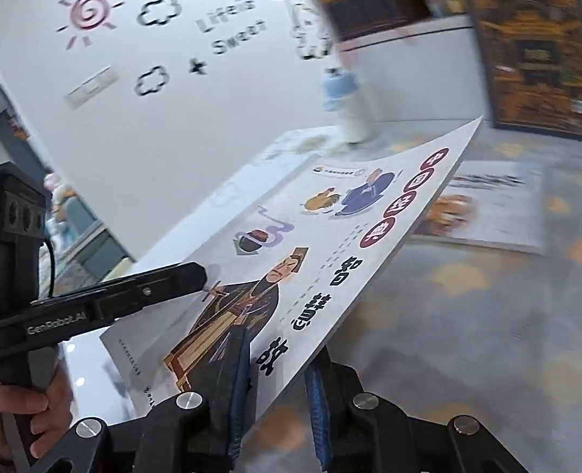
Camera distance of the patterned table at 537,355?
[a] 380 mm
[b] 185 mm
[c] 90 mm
[b] 185 mm
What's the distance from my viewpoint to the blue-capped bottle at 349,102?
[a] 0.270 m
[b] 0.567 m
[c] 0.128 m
[b] 0.567 m
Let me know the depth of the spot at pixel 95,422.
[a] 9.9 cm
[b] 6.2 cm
[b] 6.2 cm
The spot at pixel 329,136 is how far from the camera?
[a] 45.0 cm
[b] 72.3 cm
[b] 72.3 cm
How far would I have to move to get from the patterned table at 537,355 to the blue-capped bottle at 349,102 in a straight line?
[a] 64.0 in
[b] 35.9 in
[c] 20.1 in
[c] 20.1 in
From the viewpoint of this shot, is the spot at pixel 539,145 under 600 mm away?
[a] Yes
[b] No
[a] Yes
